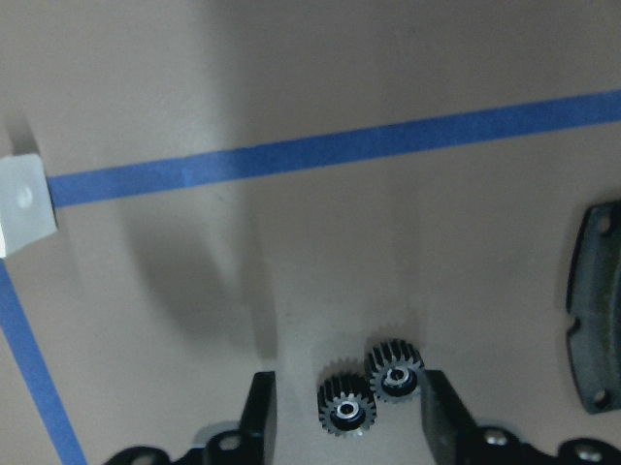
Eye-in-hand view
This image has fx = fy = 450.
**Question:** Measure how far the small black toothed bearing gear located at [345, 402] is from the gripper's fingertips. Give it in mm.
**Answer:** 8 millimetres

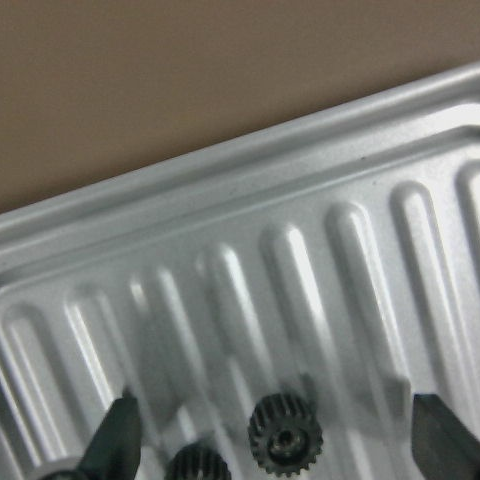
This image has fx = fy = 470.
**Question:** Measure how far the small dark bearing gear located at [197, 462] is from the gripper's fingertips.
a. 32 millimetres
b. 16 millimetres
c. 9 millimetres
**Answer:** a

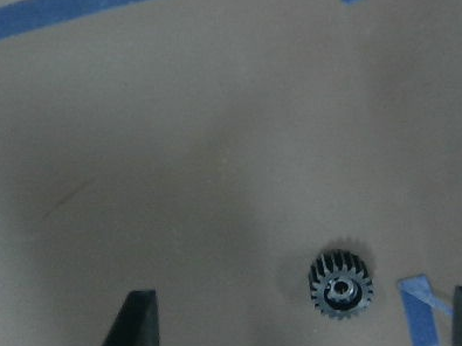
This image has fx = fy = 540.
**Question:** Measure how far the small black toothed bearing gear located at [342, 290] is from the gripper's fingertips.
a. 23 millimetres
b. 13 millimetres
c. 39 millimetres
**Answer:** c

